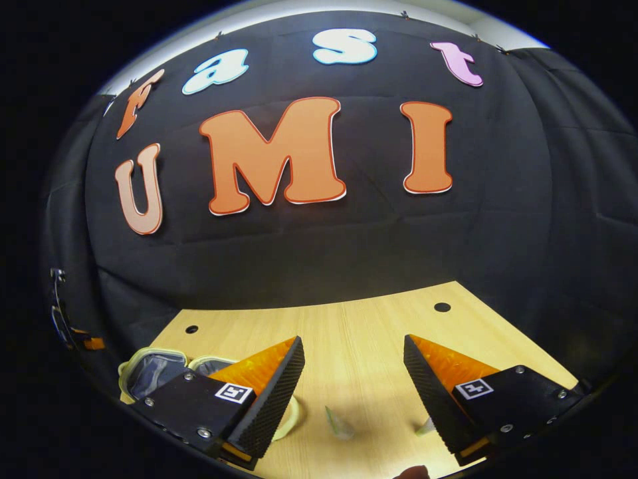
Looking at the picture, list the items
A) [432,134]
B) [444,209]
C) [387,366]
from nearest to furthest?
[387,366] → [432,134] → [444,209]

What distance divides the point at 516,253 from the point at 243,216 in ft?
2.886

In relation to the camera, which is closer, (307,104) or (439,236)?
(307,104)

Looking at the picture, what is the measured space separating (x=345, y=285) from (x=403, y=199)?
0.326 metres

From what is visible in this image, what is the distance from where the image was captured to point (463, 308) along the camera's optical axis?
506 mm

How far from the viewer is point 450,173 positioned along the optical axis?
481 mm

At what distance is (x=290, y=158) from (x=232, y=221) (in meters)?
0.231

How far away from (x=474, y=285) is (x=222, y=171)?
0.939m

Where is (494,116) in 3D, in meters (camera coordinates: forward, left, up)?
(0.390, -0.539, 0.467)

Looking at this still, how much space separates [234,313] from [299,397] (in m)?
0.431

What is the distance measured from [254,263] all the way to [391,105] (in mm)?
597

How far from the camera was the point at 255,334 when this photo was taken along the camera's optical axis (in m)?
0.555

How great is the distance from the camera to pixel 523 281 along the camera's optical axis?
1.572 ft

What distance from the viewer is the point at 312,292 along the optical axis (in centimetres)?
62.9

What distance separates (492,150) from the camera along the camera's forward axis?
44.0 cm

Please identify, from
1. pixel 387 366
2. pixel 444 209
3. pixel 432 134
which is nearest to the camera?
pixel 387 366

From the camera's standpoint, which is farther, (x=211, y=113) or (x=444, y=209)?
(x=444, y=209)

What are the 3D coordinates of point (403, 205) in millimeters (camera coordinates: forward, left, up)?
(520, -218, 101)

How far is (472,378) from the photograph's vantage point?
0.062 meters

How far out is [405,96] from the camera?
393 mm

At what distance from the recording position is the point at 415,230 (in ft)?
1.813

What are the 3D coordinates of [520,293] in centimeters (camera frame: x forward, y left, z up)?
(48.8, -72.2, -21.9)

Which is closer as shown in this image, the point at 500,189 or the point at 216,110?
the point at 216,110
